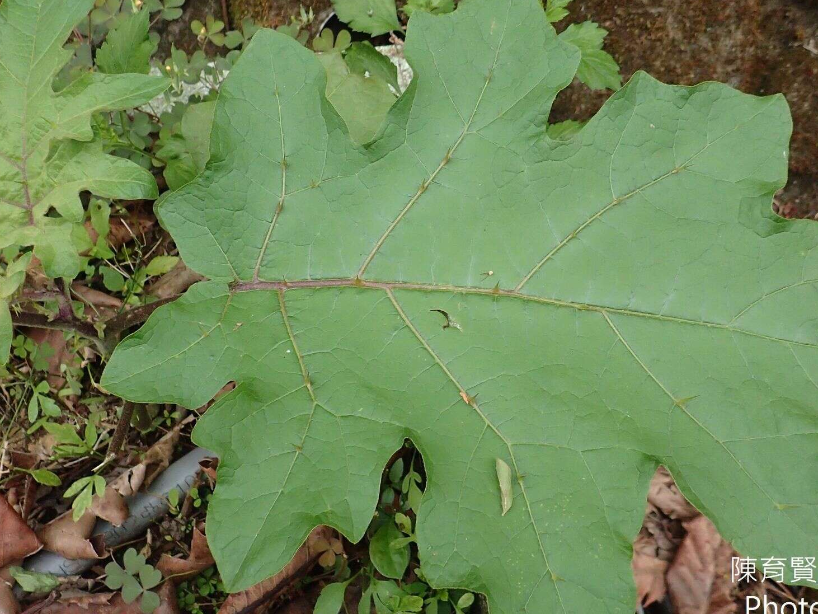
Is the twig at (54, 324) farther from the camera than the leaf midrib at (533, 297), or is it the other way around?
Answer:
I'd go with the twig.
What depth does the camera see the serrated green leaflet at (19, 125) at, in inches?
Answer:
11.9 in, roughly.
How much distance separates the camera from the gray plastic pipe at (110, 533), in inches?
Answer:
Roughly 14.6 in from the viewpoint.
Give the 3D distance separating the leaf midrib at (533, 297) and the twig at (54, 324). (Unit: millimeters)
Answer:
~187 mm
